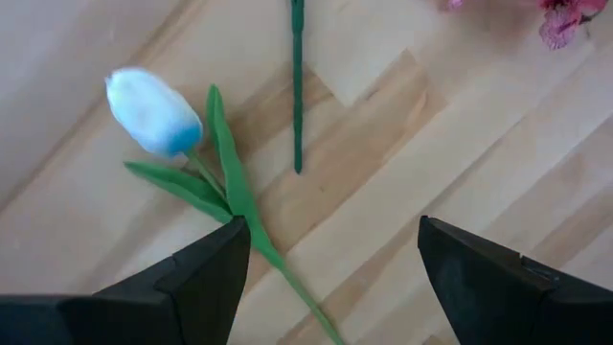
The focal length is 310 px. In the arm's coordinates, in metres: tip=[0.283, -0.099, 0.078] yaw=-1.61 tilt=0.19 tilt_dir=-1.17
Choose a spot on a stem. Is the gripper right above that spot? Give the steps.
Stem: pixel (194, 158)
Going straight down, the gripper lands at: (302, 170)
Error right in the image ≈ -0.061 m
Error up in the image ≈ 0.011 m
Image right, in the arm's axes = (cos(yaw), sin(yaw)) = (cos(-1.61), sin(-1.61)) = (-0.039, -0.999)
Image up, in the arm's axes = (-sin(yaw), cos(yaw)) = (0.999, -0.039)
Move = error right * image right + error up * image up = -0.061 * (-0.039, -0.999) + 0.011 * (0.999, -0.039) = (0.013, 0.061) m
Target = tip + move = (0.283, -0.099) + (0.013, 0.061) = (0.296, -0.038) m
Length of the move = sqrt(0.013^2 + 0.061^2) = 0.062 m
Lined up (within 0.02 m)? 0.062 >= 0.02, so no
